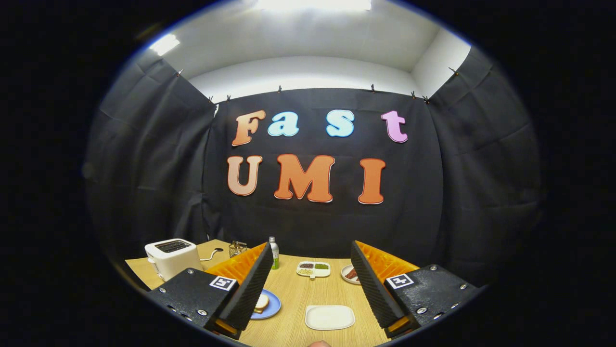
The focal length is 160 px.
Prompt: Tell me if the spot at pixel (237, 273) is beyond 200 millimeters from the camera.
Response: no

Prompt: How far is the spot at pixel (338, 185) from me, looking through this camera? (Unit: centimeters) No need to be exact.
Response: I'd say 93 centimeters.

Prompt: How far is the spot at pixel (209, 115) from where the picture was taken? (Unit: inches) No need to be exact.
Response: 45 inches, roughly.

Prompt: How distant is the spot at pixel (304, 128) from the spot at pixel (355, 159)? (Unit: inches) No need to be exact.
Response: About 16 inches.

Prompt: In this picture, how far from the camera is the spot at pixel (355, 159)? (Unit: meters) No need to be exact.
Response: The depth is 0.94 meters.

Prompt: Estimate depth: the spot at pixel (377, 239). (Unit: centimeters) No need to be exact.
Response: I'd estimate 85 centimeters.

